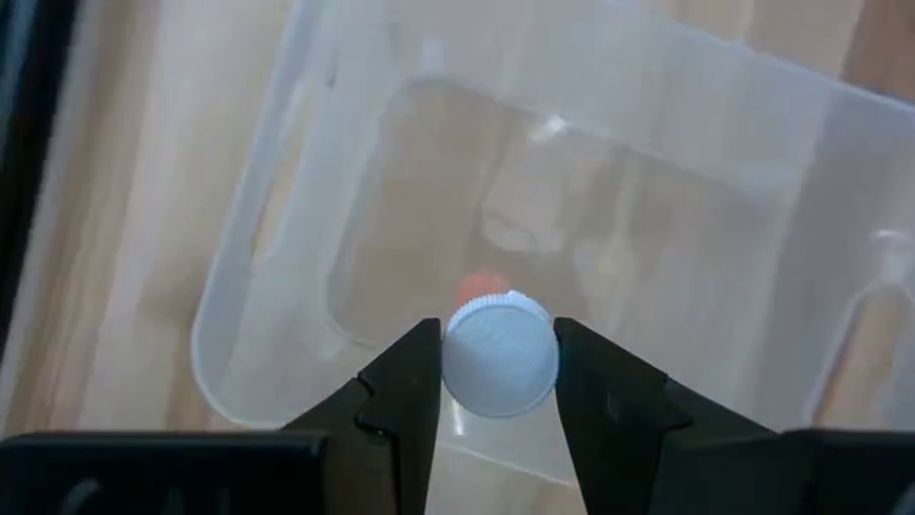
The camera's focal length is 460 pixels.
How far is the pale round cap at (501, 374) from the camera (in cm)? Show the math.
True size: about 2.6 cm
Opposite edges: (501, 295), (501, 417)
Apparent size = 417 - 295 = 122 px
Depth = focal length * true size / apparent size = 460 * 2.6 / 122 = 9.8 cm
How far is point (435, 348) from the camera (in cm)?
8.9
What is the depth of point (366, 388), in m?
0.070
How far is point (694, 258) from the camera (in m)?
0.202
